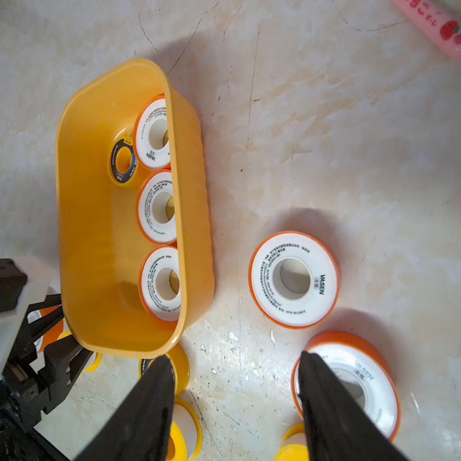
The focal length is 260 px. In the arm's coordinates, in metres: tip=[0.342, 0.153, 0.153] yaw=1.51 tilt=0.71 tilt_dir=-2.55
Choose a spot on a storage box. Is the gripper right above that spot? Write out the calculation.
Storage box: pixel (92, 208)
Going straight down, the gripper lands at: (307, 305)
Error right in the picture ≈ -0.251 m
Error up in the picture ≈ 0.082 m
Picture right, in the arm's axes = (cos(yaw), sin(yaw)) = (cos(1.51), sin(1.51)) = (0.061, 0.998)
Picture up, in the arm's axes = (-sin(yaw), cos(yaw)) = (-0.998, 0.061)
Move = error right * picture right + error up * picture up = -0.251 * (0.061, 0.998) + 0.082 * (-0.998, 0.061) = (-0.097, -0.245) m
New position = tip + move = (0.342, 0.153) + (-0.097, -0.245) = (0.245, -0.092) m
Length of the move = sqrt((-0.097)^2 + (-0.245)^2) = 0.264 m
Lined up (within 0.02 m)? 0.264 >= 0.02, so no
